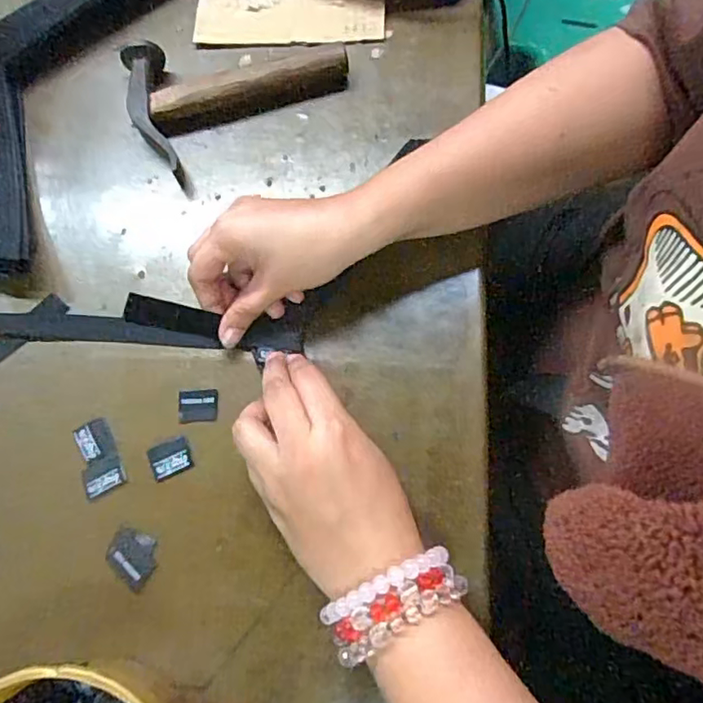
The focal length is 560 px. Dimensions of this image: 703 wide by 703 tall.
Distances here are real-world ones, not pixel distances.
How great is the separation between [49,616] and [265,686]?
0.406 ft

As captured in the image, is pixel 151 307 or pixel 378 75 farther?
pixel 378 75

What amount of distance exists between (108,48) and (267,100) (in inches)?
5.79

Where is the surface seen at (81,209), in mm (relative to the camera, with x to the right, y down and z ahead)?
(-200, -106, 398)

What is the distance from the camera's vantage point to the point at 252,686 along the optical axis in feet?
1.04

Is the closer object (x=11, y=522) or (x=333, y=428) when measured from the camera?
(x=333, y=428)

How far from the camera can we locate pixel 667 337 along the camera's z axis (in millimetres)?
248

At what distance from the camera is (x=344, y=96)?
41.7 cm

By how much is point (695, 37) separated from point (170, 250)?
0.34m

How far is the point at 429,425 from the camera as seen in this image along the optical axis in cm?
35.4

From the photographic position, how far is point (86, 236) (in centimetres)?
38.8

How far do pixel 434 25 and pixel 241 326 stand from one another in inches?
11.62

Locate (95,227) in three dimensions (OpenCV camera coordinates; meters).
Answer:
(-0.186, -0.091, 0.391)

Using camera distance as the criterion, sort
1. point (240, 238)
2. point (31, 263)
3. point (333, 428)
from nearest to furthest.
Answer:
point (333, 428) → point (240, 238) → point (31, 263)

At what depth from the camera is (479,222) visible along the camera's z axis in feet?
1.18

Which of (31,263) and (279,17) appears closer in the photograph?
(31,263)

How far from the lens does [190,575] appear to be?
32.8 cm

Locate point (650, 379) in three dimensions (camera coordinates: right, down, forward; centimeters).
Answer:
(12.9, 1.1, 25.2)

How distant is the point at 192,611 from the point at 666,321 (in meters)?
0.28

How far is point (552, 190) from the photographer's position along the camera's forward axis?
0.34 meters

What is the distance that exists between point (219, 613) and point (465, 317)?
0.737 feet

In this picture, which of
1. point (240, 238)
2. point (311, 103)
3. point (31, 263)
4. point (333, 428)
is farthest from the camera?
point (311, 103)

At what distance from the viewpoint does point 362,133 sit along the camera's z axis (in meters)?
0.41
